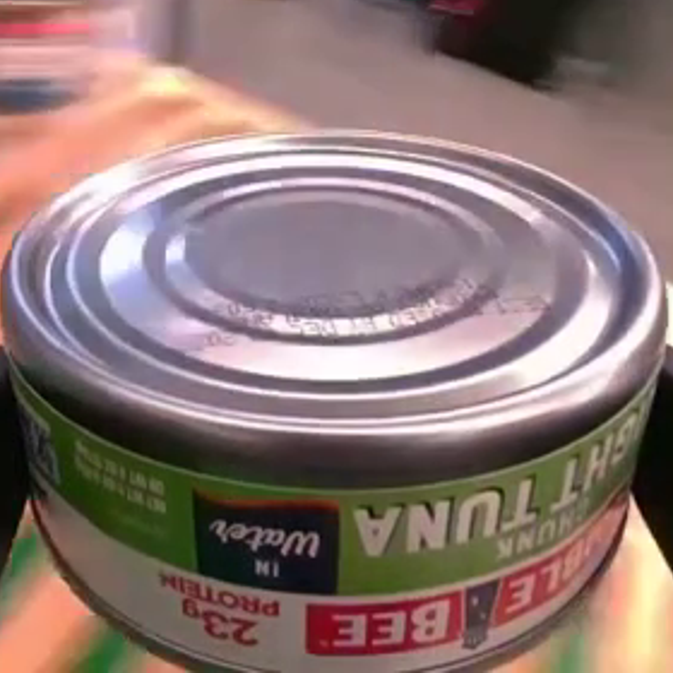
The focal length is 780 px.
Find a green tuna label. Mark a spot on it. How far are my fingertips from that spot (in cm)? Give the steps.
Where the fingertips would meet: at (330, 375), depth: about 10.9 cm
Green tuna label: at (412, 544), depth: about 7.3 cm
Forward = object depth - fingertip depth = 7.3 - 10.9 = -3.6 cm
Right of the fingertips: about 0.4 cm
Down from the fingertips: about 1.0 cm
Distance = sqrt(forward^2 + right^2 + down^2) = sqrt((-3.6)^2 + 0.4^2 + 1.0^2) = 3.8 cm
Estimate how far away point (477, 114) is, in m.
2.498
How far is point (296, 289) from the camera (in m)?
0.088
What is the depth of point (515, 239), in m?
0.095
